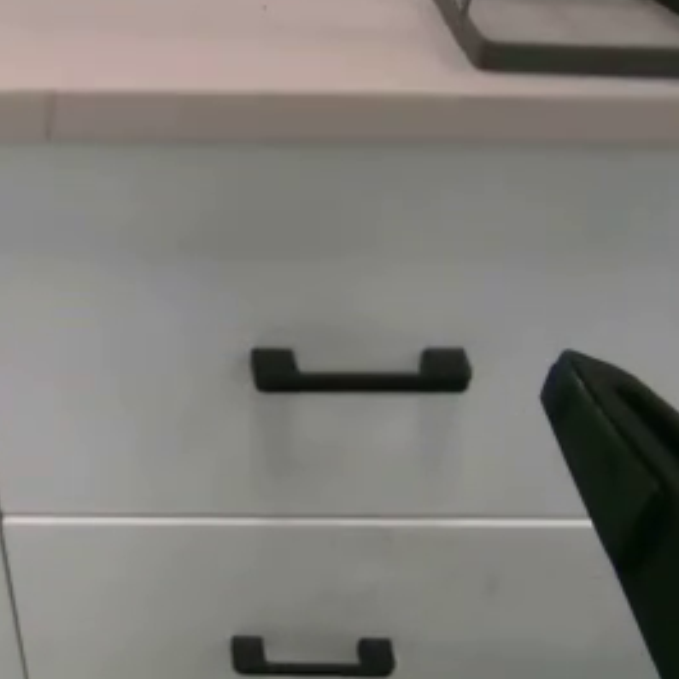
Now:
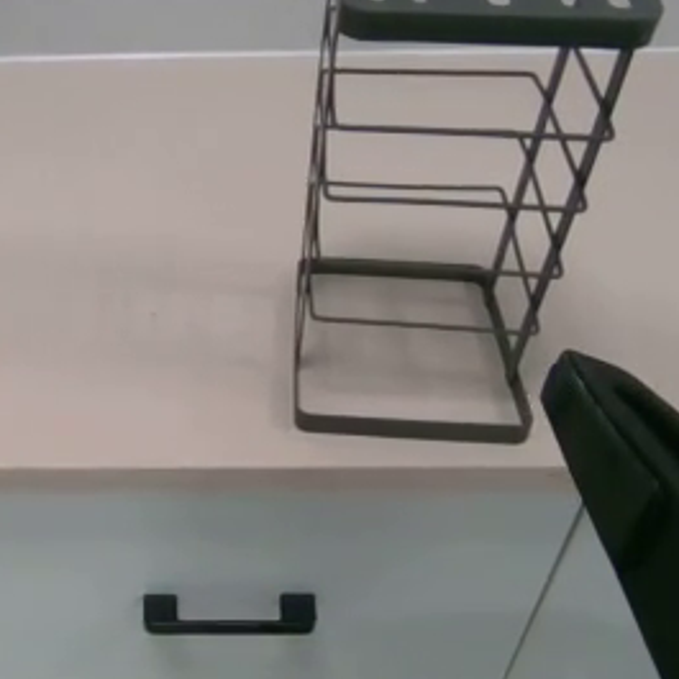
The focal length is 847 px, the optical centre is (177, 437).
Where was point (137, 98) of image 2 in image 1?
out of view
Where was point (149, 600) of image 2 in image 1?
[258, 356]
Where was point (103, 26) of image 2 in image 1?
out of view
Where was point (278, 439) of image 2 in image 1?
[450, 78]
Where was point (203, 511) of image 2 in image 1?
[345, 192]
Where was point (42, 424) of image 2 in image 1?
[143, 67]
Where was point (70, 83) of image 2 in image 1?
out of view
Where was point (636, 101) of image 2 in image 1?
out of view
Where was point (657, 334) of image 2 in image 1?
out of view
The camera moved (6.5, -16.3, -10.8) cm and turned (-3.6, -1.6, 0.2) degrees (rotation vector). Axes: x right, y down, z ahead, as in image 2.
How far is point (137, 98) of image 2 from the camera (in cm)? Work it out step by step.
Same point in image 1: out of view, so can't triangulate
Depth ≈ 77.7 cm
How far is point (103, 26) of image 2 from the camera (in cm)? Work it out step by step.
Same point in image 1: out of view, so can't triangulate
Depth ≈ 85.2 cm
